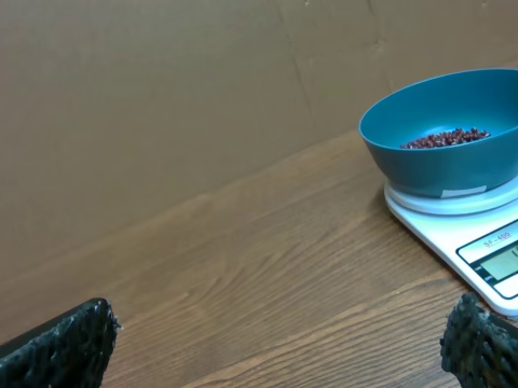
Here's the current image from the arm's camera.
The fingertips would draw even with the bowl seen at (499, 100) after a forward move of 30 cm.
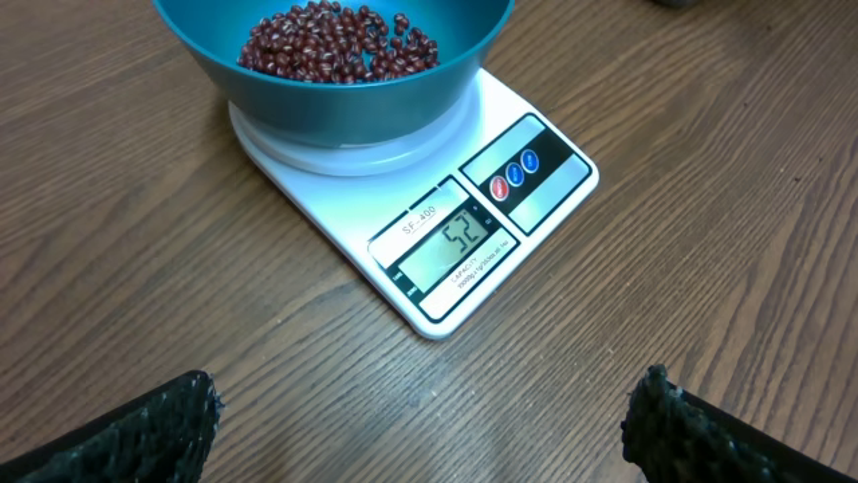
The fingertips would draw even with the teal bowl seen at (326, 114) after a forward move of 12 cm.
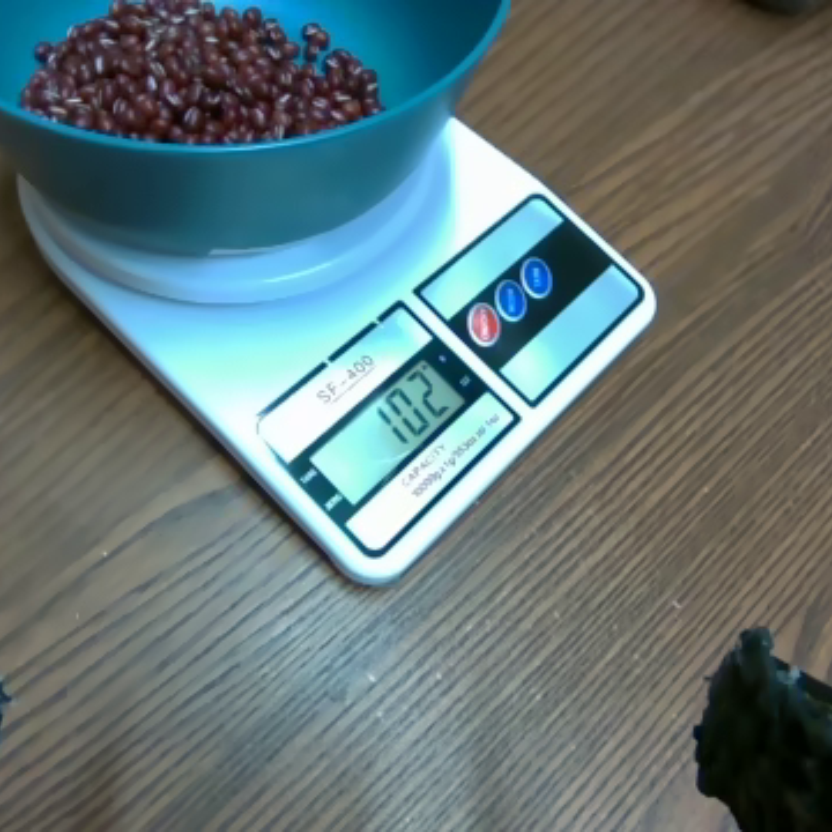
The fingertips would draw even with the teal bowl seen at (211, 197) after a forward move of 12 cm.
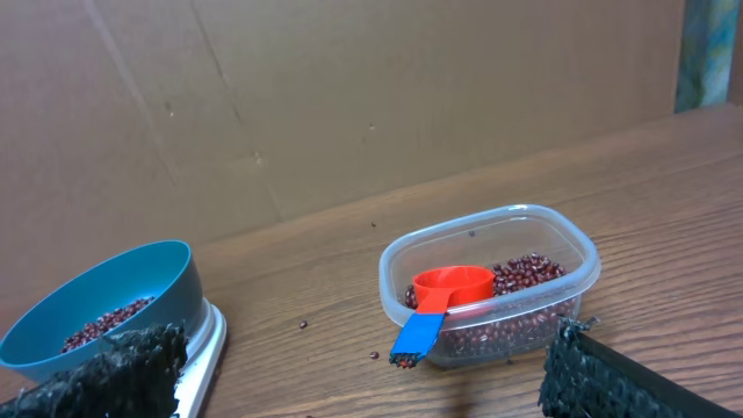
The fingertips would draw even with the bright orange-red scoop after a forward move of 16 cm.
